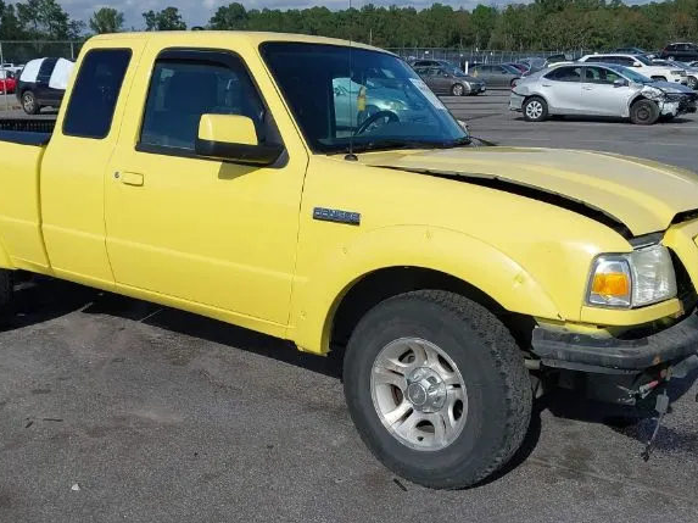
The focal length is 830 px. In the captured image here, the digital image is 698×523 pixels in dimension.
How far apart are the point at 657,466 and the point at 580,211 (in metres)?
1.37

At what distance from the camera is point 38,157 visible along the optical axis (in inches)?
194

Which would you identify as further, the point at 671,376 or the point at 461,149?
the point at 461,149

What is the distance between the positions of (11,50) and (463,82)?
20645 millimetres

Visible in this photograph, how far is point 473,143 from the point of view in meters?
4.86

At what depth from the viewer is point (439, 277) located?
373 centimetres

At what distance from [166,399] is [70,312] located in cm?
198

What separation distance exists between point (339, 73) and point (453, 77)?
110 feet

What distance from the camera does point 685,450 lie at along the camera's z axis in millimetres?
4074

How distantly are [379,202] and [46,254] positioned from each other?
2.47m

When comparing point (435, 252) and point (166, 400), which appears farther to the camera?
point (166, 400)

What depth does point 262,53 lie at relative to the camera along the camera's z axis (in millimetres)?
4262

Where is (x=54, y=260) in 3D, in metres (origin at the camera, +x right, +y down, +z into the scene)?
(-1.81, -0.01, 5.07)

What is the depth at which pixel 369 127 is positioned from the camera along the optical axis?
437cm

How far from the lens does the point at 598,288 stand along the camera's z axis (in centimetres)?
321

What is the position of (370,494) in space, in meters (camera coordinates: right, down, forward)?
(0.10, 1.02, 3.66)

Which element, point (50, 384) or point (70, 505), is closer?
point (70, 505)

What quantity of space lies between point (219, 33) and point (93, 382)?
7.08 feet

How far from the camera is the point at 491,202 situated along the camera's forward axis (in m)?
3.42

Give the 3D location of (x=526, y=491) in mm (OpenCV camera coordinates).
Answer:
(786, 1018, 3695)

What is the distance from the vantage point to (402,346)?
369 cm
